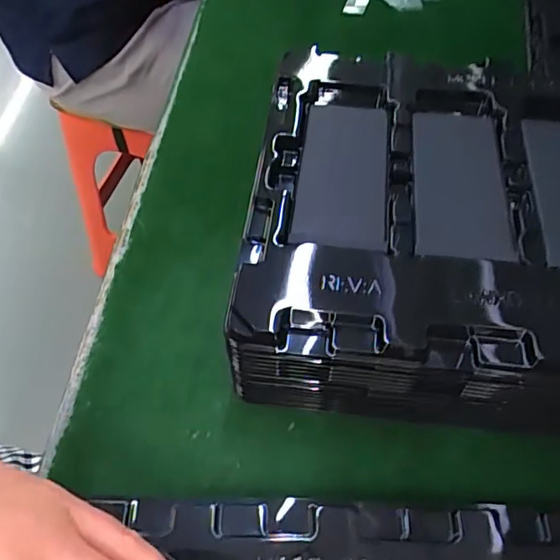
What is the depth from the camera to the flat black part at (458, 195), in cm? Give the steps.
Edge pixels: (466, 115), (466, 258)
Real size across the line of sight ≈ 7.6 cm
Size in the image = 258 - 115 = 143 px
Focal length ≈ 540 px
Depth = focal length * real size / size in the image = 540 * 7.6 / 143 = 28.7 cm
